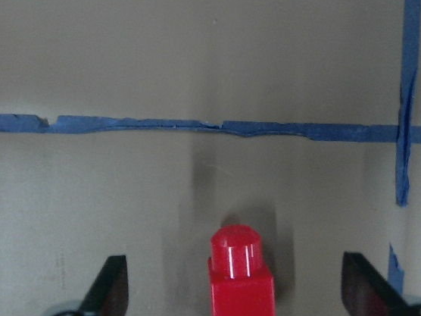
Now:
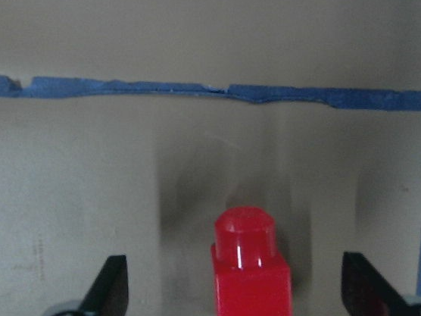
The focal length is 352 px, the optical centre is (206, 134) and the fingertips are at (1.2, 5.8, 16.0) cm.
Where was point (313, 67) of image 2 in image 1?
[293, 106]
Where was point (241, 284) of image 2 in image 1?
[233, 291]
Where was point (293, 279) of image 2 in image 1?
[277, 287]
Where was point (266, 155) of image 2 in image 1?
[254, 181]
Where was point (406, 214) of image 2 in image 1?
[376, 231]
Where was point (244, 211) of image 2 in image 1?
[235, 229]
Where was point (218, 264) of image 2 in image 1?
[213, 274]
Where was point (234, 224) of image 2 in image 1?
[227, 240]
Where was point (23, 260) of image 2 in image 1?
[47, 271]
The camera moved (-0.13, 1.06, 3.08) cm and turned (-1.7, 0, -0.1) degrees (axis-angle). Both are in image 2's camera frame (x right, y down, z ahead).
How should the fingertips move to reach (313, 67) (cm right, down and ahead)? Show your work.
Same point in image 1: (293, 106)
Lens distortion: small
Corrected for the turn = (293, 106) rotated by (1.7, 0, 0.1) degrees = (293, 96)
Parallax in y = 96 − 67 = 29 px
Pixels from centre = 96 − 134 = -38 px
Depth = (focal length × move down − pixels from centre × move ahead) / parallax = (352 × 1.06 − (-38) × 3.08) / 29 = (373.12 − (-117.04)) / 29 = 490.16 / 29 = 16.9 cm
Right of the camera = (x − centre x) × depth / focal length = (313 − 206) × 16.9 / 352 = 5.1 cm
Down from the camera = (y − centre y) × depth / focal length = (67 − 134) × 16.9 / 352 = -3.2 cm
Offset = (right, down, depth) − fingertips = (5.1, -3.2, 16.9) − (1.2, 5.8, 16.0) = (3.9, -9.0, 0.9) cm
Would closing now pinch that exact spot? no
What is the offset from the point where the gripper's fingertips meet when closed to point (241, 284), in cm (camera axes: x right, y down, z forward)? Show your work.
Same point in image 1: (233, 291)
Lens distortion: small
Corrected for the turn = (233, 291) rotated by (1.7, 0, 0.1) degrees = (232, 279)
Parallax in x = 232 − 241 = -9 px, too small to triangulate
Estimated depth ≈ 14.5 cm
Right of the camera = (x − centre x) × depth / focal length = (241 − 206) × 14.5 / 352 = 1.4 cm
Down from the camera = (y − centre y) × depth / focal length = (284 − 134) × 14.5 / 352 = 6.2 cm
Offset = (right, down, depth) − fingertips = (1.4, 6.2, 14.5) − (1.2, 5.8, 16.0) = (0.2, 0.4, -1.5) cm
Would closing now pinch that exact spot? yes
